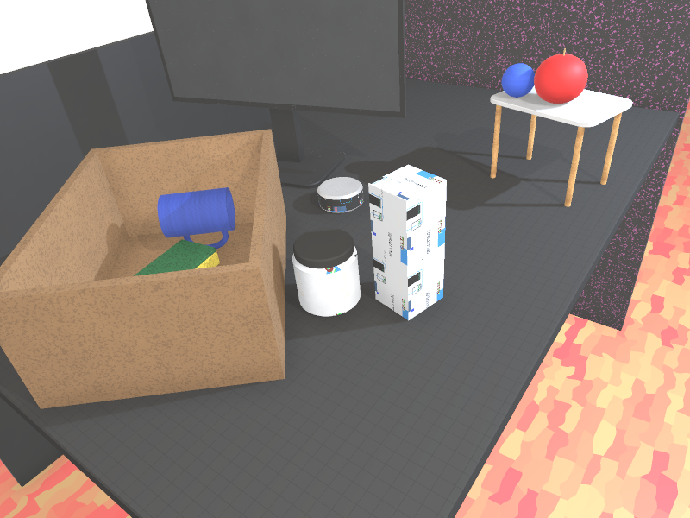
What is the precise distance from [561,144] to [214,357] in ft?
2.89

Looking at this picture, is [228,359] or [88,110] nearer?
[228,359]

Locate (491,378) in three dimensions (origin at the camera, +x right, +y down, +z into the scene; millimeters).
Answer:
(173, 142, 627)

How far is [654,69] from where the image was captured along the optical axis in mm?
1207

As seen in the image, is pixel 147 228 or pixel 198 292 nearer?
pixel 198 292

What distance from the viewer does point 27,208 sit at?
115.1 cm

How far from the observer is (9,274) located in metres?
0.60

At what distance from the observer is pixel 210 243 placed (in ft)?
3.02

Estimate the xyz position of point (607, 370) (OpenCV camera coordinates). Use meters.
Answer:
(0.737, 0.314, 1.484)

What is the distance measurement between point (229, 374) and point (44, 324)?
210mm

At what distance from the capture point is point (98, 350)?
601mm

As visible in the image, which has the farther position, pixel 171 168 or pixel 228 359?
pixel 171 168

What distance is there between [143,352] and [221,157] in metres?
0.40

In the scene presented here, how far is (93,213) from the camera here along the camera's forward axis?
32.59 inches

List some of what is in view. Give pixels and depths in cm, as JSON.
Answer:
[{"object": "ball", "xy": [518, 80], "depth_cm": 90.7}, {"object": "can", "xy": [340, 194], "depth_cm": 95.9}]

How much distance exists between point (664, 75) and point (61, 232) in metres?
1.27

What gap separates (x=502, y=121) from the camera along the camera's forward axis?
1.27 metres

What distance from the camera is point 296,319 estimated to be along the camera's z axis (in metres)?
0.74
